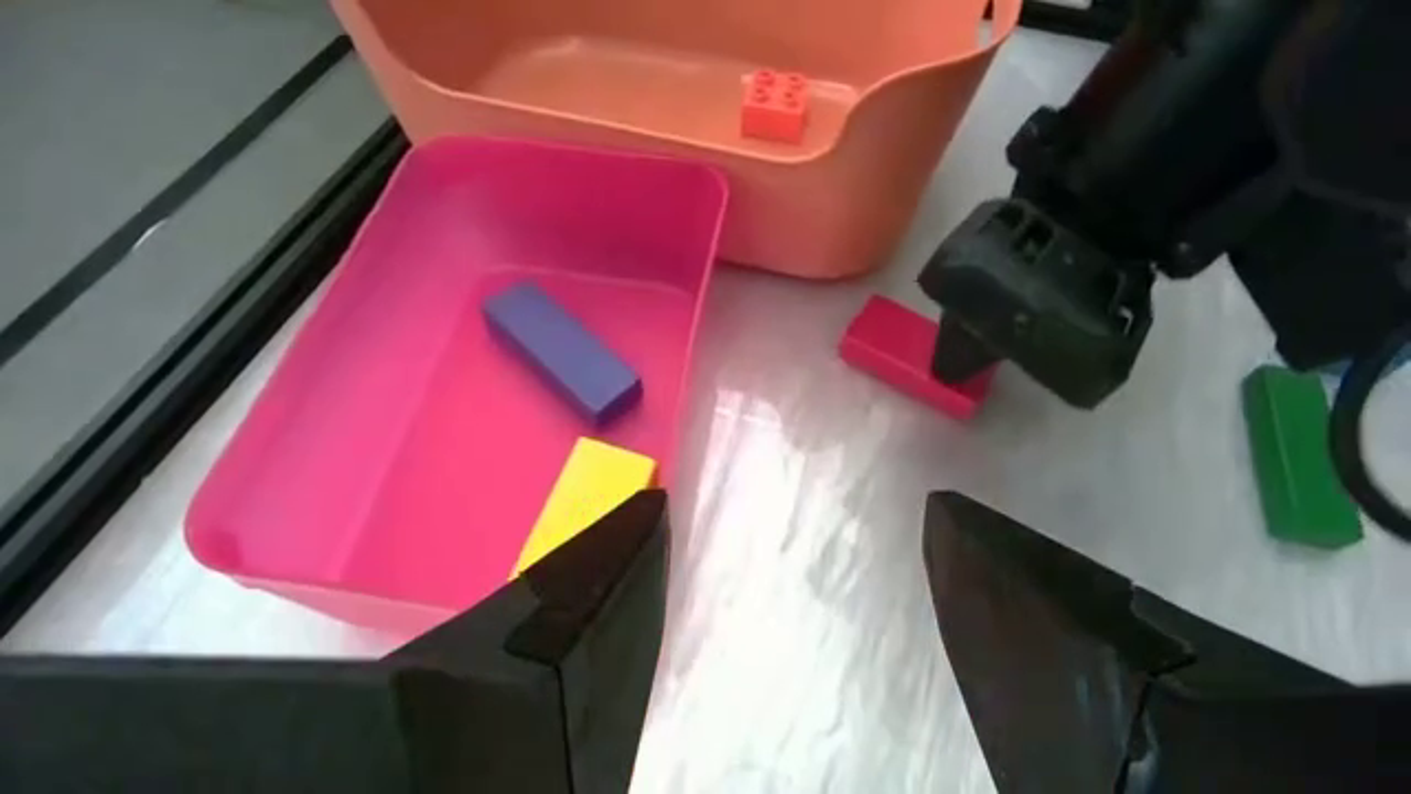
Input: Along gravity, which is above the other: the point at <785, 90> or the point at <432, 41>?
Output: The point at <432, 41>.
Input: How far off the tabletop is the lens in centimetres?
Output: 24.6 centimetres.
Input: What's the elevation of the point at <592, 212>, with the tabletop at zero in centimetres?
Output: 3.7 centimetres.
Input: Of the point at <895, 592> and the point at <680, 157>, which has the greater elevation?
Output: The point at <680, 157>.
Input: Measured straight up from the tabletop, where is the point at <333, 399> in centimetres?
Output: 4.2 centimetres.
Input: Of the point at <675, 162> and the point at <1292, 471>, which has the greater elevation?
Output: The point at <675, 162>.
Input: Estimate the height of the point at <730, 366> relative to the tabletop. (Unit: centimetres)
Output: 0.0 centimetres.
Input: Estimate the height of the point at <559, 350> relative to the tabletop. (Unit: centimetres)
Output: 1.8 centimetres.
